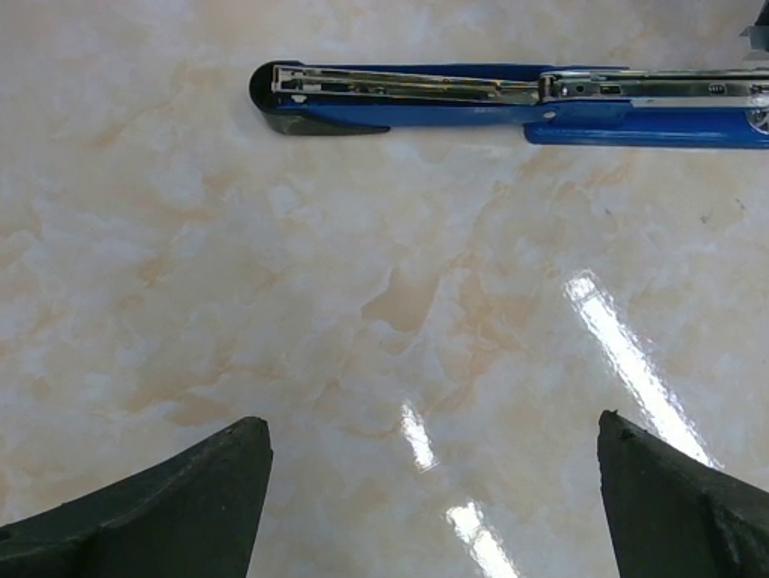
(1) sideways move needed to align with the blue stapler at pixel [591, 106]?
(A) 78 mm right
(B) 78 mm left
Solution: (A) 78 mm right
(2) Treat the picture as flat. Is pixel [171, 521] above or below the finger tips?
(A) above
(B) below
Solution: (B) below
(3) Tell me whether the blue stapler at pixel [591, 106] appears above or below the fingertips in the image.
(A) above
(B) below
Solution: (A) above
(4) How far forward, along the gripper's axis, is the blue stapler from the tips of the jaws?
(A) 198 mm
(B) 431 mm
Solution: (A) 198 mm
